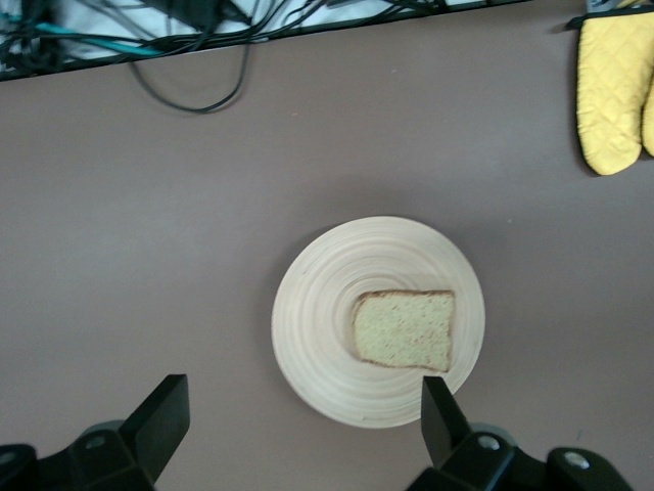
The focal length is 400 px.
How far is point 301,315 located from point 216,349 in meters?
0.138

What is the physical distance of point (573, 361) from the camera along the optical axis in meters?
0.633

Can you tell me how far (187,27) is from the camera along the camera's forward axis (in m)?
0.528

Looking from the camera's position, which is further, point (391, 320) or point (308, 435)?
point (308, 435)

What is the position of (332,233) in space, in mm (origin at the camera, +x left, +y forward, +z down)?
(-3, 539, -22)

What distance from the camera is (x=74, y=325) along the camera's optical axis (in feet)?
1.809

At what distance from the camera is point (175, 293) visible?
1.845 feet

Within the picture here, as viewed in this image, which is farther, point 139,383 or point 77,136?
point 139,383

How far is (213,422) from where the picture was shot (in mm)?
585

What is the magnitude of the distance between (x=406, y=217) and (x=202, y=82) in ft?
1.126

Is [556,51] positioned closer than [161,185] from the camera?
No

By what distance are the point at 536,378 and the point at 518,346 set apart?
0.212 ft

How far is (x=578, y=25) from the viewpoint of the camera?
0.570 metres

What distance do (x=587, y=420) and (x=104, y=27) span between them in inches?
36.59

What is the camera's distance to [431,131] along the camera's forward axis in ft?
1.900

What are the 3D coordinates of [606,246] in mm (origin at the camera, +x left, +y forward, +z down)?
(-437, 622, -6)

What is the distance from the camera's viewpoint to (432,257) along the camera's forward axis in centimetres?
56.1
